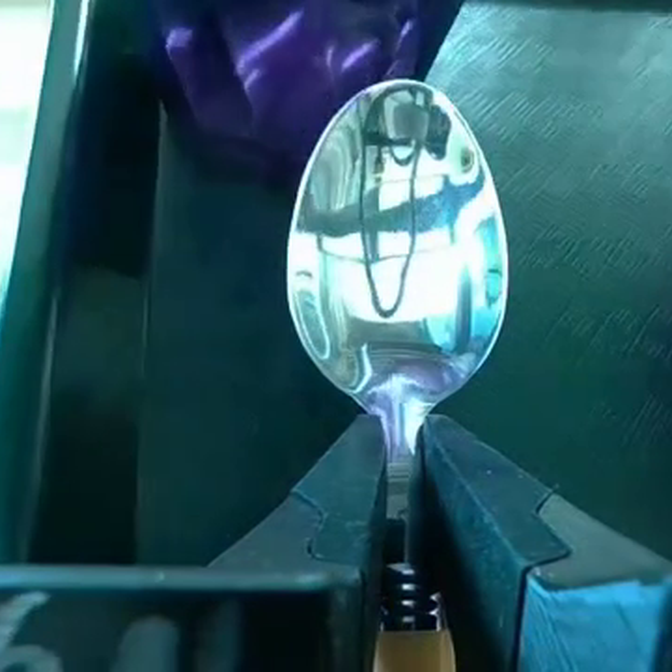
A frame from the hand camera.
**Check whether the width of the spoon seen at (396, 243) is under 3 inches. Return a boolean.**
True

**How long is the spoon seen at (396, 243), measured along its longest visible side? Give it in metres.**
Best guess, 0.067 metres.

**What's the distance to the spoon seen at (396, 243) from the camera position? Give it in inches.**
The camera is 4.0 inches from the spoon seen at (396, 243).

